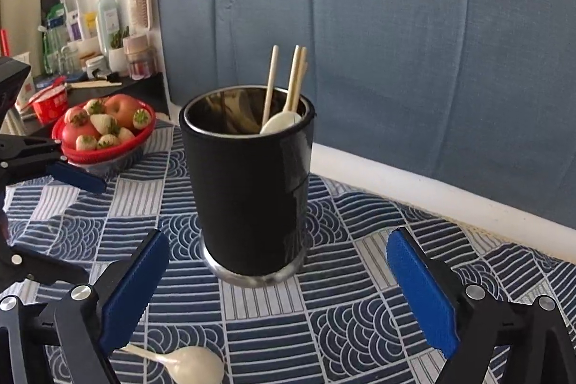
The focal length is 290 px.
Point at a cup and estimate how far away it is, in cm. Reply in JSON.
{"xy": [249, 188], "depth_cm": 20.3}
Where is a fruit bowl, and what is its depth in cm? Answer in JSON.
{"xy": [107, 128], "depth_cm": 37.1}
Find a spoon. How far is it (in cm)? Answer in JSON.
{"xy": [192, 363], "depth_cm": 17.6}
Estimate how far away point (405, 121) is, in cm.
36.5
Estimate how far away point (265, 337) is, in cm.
21.4
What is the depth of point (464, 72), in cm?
28.7
